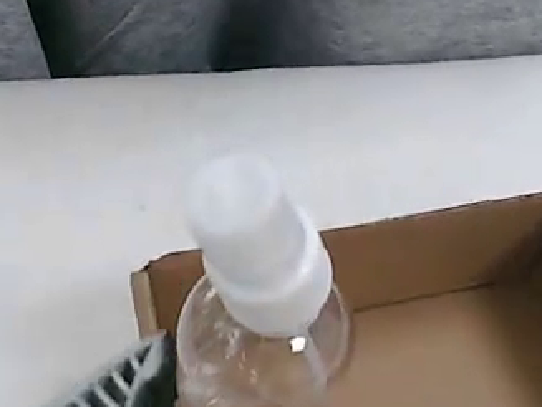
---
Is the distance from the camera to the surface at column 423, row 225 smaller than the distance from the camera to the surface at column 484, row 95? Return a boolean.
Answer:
true
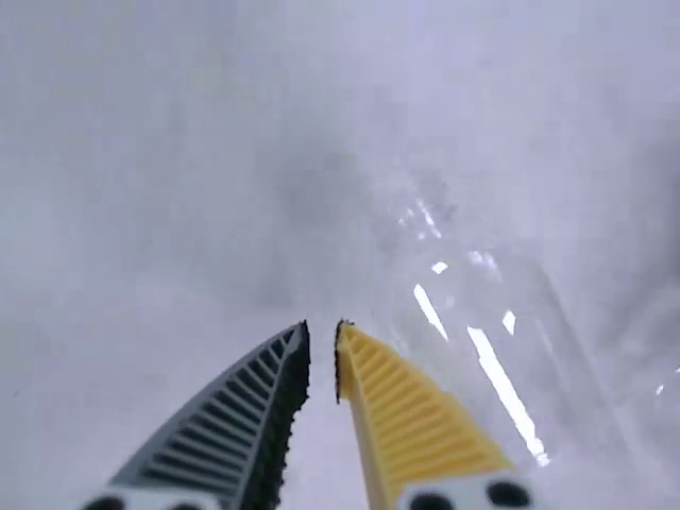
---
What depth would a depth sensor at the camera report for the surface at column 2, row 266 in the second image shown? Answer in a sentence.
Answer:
The z-distance from the camera to the surface at column 2, row 266 in the second image shown is 13.8 cm.
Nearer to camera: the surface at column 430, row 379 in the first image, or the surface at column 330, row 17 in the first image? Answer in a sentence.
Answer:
Depth-wise, of the surface at column 430, row 379 in the first image and the surface at column 330, row 17 in the first image, the nearer is the surface at column 430, row 379 in the first image.
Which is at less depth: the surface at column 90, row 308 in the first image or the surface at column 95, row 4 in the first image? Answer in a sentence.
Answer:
Of the two, the surface at column 90, row 308 in the first image and the surface at column 95, row 4 in the first image, the one nearest the camera is the surface at column 90, row 308 in the first image.
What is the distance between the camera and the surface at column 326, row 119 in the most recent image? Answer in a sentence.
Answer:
The z-distance from the camera to the surface at column 326, row 119 in the most recent image is 13.6 cm.
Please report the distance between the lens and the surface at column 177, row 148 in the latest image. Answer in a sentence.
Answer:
By my estimate, the surface at column 177, row 148 in the latest image is 13.3 cm from the camera.
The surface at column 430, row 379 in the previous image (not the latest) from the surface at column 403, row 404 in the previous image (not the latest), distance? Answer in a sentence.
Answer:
Between the surface at column 430, row 379 in the previous image (not the latest) and the surface at column 403, row 404 in the previous image (not the latest), the distance is 1.3 cm.
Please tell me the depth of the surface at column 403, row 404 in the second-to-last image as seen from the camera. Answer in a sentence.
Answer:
The estimated depth of the surface at column 403, row 404 in the second-to-last image from the camera is 25.2 cm.
